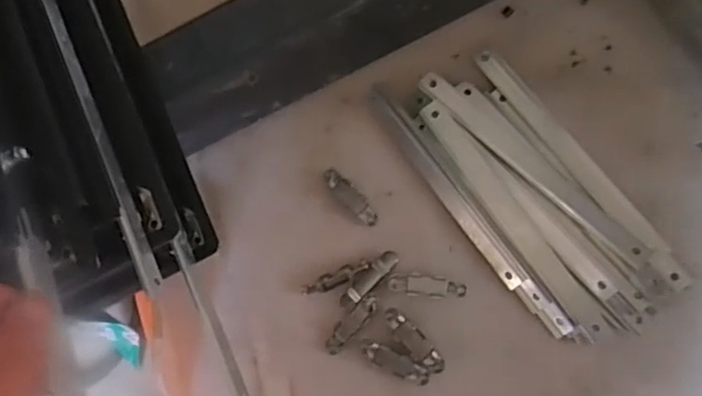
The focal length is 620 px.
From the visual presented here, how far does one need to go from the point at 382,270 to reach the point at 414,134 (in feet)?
0.379

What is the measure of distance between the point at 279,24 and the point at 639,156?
11.69 inches

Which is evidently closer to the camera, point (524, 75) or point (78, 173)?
point (78, 173)

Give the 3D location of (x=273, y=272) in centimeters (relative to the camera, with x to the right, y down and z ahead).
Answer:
(-6.5, 6.2, 51.8)

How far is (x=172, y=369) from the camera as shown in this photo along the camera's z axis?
0.508 meters

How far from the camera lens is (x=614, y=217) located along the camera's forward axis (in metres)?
0.465

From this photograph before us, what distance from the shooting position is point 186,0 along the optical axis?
58.3cm

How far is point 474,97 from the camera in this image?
50.7 centimetres

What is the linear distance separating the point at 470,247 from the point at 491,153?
3.07 inches

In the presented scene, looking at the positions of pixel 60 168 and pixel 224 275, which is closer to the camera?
pixel 60 168

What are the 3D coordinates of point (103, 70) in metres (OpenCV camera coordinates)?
(-0.162, -0.083, 0.403)

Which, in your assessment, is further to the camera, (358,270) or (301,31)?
(358,270)

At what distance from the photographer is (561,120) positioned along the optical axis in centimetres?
49.9

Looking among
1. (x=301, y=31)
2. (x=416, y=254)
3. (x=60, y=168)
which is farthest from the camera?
(x=416, y=254)

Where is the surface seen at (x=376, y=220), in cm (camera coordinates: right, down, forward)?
(2.1, 1.9, 51.3)

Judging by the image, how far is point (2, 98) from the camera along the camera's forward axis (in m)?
0.316

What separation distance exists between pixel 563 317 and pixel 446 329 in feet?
0.287

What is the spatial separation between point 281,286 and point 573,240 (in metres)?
0.236

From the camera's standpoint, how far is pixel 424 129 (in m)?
0.508

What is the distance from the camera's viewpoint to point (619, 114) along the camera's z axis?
0.492m

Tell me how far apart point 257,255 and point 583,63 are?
1.028ft

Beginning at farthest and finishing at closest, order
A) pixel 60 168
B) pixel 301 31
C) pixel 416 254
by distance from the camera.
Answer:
pixel 416 254 → pixel 301 31 → pixel 60 168

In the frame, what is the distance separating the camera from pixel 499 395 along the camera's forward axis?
473 mm
